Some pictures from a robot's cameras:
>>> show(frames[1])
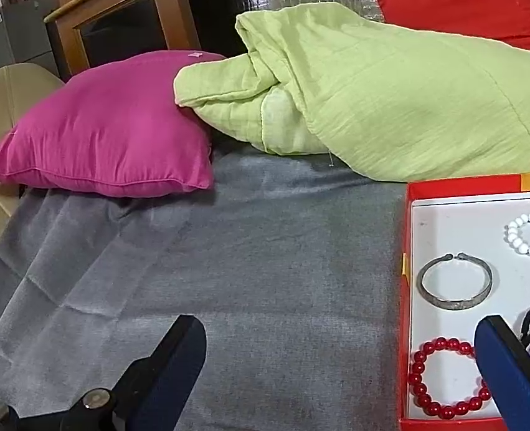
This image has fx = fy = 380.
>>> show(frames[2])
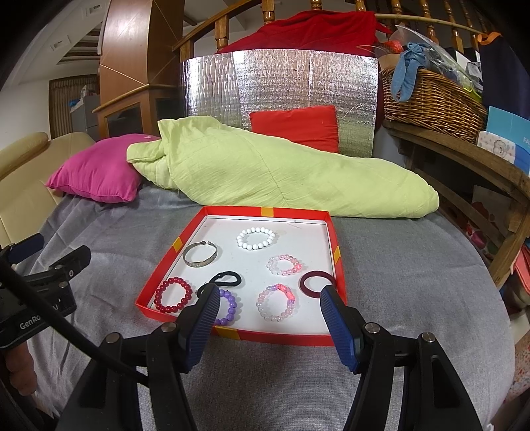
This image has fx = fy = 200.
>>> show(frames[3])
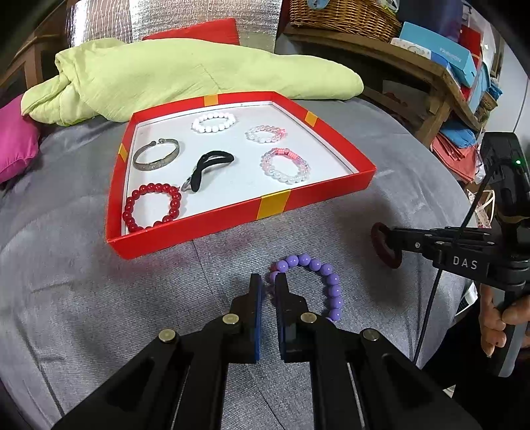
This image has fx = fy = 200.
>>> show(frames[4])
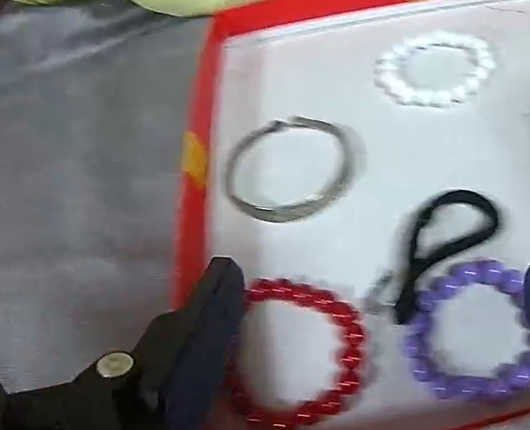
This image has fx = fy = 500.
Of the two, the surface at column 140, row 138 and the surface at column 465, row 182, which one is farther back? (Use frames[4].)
The surface at column 140, row 138.
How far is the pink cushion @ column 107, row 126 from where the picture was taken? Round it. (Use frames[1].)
0.52 meters.
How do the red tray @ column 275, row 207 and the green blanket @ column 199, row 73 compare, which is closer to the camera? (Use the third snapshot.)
The red tray.
